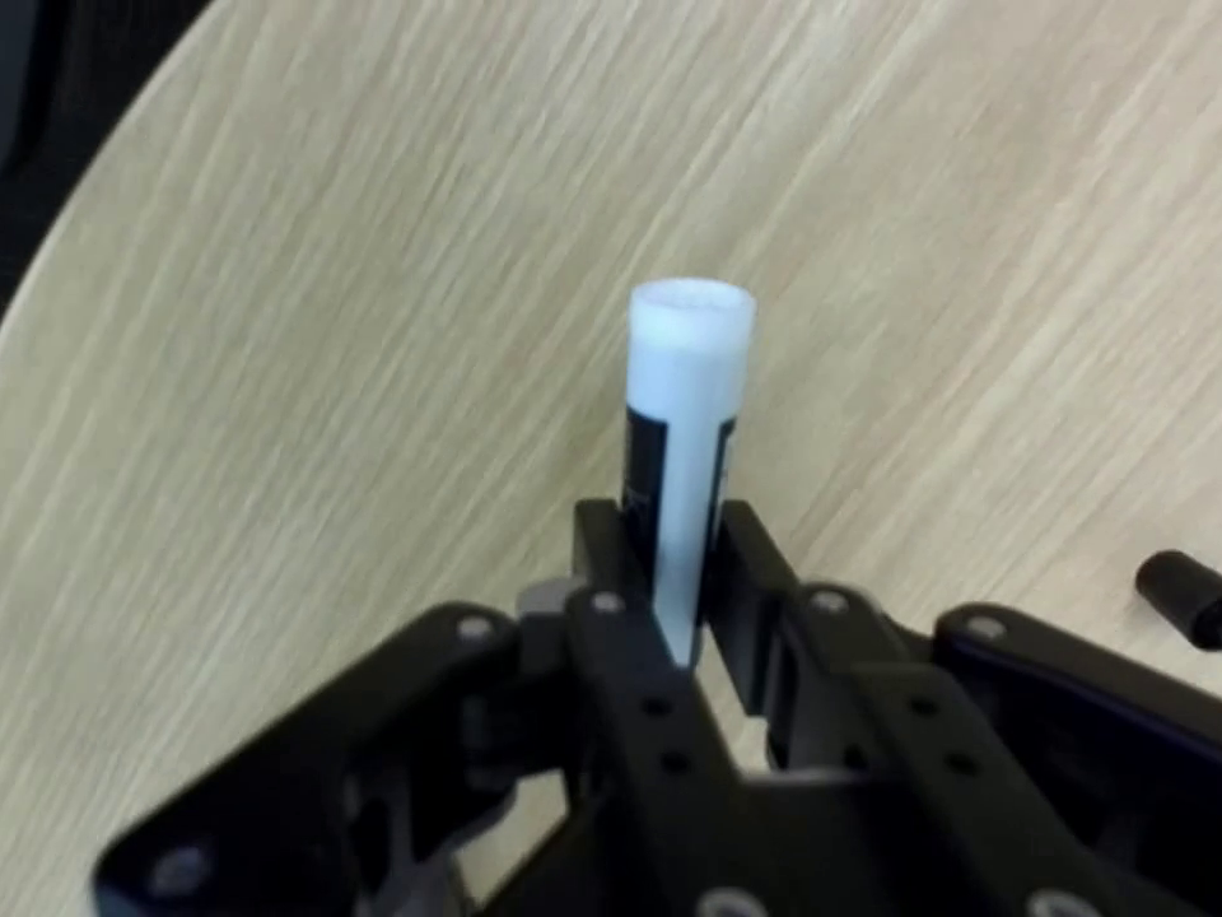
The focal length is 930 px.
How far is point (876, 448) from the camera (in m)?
0.23
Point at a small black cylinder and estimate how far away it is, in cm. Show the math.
Location: (1197, 597)
Edges: (1180, 633), (1216, 572)
Size in pixels = sqrt((1216 - 1180)^2 + (633 - 572)^2) = 71 px
Actual size: about 1.8 cm
Distance from the camera = focal length * actual size / size in pixels = 930 * 1.8 / 71 = 23.6 cm
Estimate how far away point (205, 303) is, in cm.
21.1
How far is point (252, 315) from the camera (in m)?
0.21
